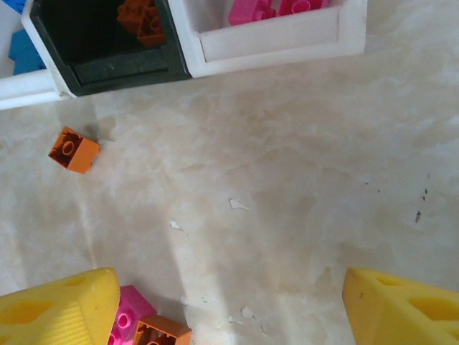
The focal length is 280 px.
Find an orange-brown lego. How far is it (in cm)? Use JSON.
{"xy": [74, 151], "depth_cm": 25.0}
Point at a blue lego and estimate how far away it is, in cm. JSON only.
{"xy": [23, 53], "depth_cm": 29.2}
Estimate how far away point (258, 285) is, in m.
0.187
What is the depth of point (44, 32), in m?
0.223
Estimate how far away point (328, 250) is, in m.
0.177
